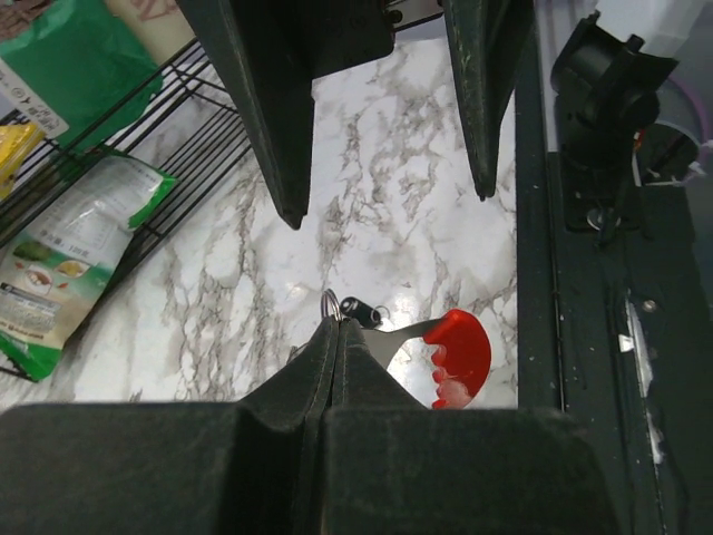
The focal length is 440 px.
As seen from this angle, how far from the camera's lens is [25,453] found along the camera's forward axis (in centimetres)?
3.2

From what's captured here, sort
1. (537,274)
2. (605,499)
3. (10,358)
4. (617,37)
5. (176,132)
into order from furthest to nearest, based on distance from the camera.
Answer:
1. (176,132)
2. (10,358)
3. (537,274)
4. (617,37)
5. (605,499)

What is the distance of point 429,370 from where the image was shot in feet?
1.331

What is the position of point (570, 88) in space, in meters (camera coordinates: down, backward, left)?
(-0.169, -0.396, -0.194)

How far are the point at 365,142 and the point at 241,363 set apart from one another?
1.045 feet

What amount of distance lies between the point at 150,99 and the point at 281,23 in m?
0.367

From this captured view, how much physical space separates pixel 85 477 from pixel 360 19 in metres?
0.177

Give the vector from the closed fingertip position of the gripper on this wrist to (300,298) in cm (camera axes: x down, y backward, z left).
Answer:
(0.9, -32.4, 5.8)

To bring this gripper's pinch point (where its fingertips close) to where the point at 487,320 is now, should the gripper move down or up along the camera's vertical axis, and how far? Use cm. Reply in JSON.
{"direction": "down", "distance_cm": 2.7}

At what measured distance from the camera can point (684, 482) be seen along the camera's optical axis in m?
0.323

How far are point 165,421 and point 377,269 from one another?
439 mm

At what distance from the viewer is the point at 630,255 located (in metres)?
0.418

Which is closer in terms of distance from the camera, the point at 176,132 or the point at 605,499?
the point at 605,499

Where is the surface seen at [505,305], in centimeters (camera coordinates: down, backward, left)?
(3.2, -42.2, -14.1)

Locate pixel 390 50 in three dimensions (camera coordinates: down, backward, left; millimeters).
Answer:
(-91, -178, -13)

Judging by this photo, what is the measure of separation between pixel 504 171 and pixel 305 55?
373mm

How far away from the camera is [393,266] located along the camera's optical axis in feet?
1.537

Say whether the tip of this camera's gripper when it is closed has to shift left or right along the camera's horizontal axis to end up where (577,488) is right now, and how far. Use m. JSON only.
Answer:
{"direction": "right", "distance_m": 0.022}

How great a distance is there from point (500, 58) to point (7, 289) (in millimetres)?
508

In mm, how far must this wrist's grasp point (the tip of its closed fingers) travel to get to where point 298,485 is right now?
93

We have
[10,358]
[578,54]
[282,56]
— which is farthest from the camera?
[10,358]

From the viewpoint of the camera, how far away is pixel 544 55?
23.03 inches

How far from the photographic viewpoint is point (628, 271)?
1.348 feet

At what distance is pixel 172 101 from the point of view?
698 mm

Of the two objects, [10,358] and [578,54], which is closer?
[578,54]

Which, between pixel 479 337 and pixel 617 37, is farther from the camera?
pixel 617 37

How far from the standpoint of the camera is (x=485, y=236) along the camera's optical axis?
18.25 inches
